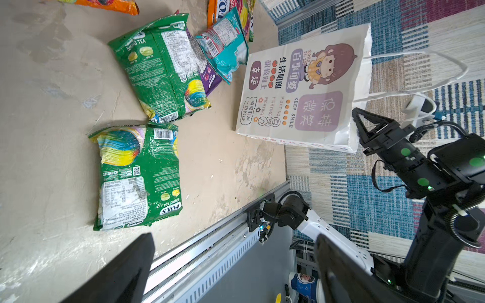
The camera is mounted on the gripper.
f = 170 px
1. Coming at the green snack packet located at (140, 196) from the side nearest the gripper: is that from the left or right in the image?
right
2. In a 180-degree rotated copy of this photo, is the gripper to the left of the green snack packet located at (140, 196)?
yes
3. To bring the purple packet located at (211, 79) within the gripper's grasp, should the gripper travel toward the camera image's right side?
no
